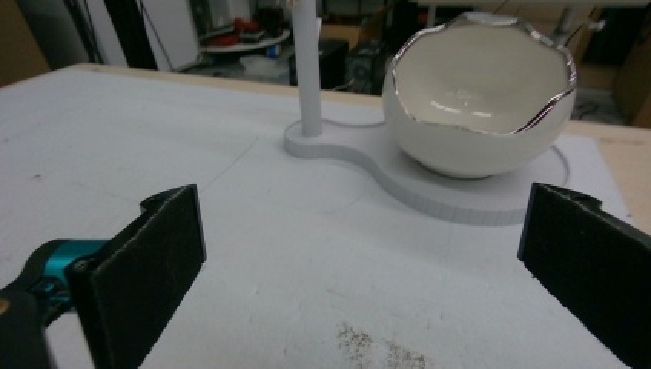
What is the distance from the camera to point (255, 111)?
1.358ft

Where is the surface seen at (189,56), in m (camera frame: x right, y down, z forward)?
(-1.018, -0.961, 2.496)

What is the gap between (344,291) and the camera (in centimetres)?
20.3

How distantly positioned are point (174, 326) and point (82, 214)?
14.8cm

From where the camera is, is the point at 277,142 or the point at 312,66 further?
the point at 277,142

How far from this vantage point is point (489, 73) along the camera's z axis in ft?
0.951

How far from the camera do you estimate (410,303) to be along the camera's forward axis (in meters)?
0.194

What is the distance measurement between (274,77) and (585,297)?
255.8 centimetres

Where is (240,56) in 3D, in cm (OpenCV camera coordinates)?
(-73.5, -110.7, 288.2)

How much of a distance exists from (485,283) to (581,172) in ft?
0.562

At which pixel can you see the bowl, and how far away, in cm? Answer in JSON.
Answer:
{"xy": [479, 100], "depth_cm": 30.1}

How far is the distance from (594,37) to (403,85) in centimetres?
238.0

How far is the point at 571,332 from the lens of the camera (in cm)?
17.7

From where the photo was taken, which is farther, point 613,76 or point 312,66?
point 613,76

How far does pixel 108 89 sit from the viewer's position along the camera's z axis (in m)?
0.500

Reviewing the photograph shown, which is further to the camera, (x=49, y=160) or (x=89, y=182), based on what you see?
(x=49, y=160)

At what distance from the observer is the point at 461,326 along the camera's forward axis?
18.2 cm

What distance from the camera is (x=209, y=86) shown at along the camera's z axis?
0.489 m
